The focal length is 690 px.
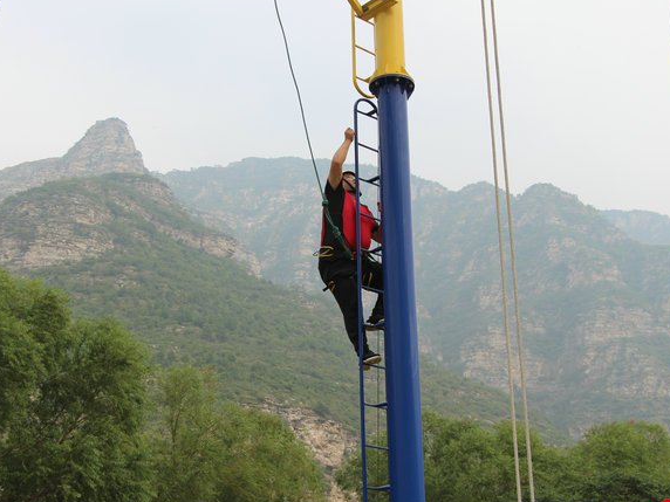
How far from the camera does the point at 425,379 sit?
7812 cm

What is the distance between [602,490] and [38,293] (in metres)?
18.6

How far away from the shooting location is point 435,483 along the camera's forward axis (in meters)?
28.8

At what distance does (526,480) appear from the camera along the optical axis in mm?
23808

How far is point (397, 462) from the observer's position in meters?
4.00

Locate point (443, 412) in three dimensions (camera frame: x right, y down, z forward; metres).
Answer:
(10.64, 15.88, 67.79)

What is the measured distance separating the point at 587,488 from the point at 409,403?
72.0ft

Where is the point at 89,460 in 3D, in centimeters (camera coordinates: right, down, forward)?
(-561, 479, 1571)

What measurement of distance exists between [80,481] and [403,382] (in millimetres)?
14012

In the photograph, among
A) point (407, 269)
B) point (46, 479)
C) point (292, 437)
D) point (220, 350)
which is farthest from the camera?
point (220, 350)

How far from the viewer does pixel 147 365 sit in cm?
1866

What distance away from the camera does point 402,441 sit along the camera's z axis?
4018 millimetres

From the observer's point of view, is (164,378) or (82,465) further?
(164,378)

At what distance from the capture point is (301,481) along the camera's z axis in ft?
79.7

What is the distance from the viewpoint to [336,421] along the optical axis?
189 ft

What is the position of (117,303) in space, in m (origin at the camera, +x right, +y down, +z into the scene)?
(-21.45, 5.21, 68.10)

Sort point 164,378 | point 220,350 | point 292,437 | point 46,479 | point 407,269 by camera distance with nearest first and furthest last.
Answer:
point 407,269 → point 46,479 → point 164,378 → point 292,437 → point 220,350

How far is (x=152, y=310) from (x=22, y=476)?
55354mm

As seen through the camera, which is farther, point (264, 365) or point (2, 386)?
point (264, 365)

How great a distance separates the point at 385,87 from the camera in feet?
15.1

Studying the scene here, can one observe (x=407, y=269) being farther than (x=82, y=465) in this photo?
No

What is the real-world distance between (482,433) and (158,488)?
16262mm

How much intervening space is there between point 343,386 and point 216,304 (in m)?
18.9
